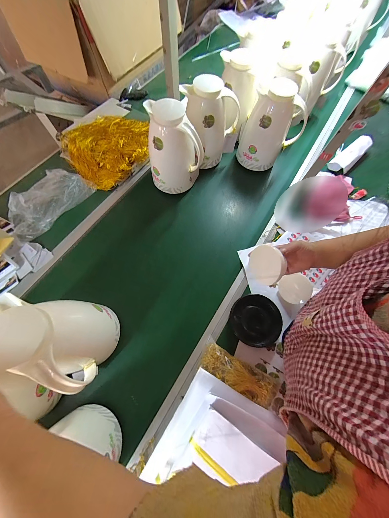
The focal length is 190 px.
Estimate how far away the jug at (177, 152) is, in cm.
62.4
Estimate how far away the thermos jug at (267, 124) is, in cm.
67.6
